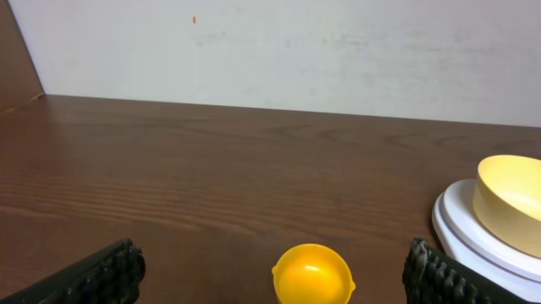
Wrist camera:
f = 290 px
To move the bowl at (518, 195) closer to the middle of the picture, which way would it have to go, left or right?

Left

If this photo were rotated 180 degrees, which side would the bowl at (518, 195) be on, right or left?

Left

